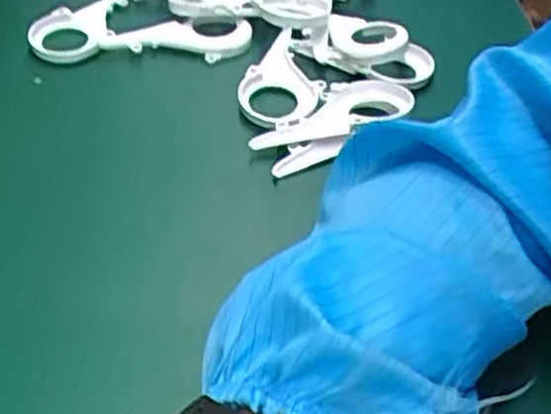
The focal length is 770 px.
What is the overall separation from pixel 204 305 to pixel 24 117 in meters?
0.176

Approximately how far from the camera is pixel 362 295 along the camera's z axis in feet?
0.837

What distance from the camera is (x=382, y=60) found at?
455mm

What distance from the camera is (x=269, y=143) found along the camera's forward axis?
1.355 ft

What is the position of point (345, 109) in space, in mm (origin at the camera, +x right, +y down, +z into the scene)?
(40, -55, 437)

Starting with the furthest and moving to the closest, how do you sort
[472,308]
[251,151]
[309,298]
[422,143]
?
[251,151]
[422,143]
[472,308]
[309,298]

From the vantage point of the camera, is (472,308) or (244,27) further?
(244,27)

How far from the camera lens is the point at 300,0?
49.6 centimetres

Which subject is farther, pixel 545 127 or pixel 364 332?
pixel 545 127

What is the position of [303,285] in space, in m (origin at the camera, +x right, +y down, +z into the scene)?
(0.009, 0.025, 0.246)

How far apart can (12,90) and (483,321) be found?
307 mm

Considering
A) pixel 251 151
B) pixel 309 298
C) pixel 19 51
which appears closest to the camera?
pixel 309 298

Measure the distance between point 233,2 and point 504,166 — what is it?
0.875 feet

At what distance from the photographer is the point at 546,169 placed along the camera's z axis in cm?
29.0

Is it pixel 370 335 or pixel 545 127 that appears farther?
pixel 545 127

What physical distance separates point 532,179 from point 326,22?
9.43 inches

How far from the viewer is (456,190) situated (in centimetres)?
28.5

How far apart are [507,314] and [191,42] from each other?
27.9cm

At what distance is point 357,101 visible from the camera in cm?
44.1

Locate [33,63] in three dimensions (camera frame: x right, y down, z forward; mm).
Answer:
(-144, -85, 464)

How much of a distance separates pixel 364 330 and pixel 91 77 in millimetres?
281

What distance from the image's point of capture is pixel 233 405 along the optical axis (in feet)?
0.772

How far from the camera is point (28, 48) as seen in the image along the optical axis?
1.533ft
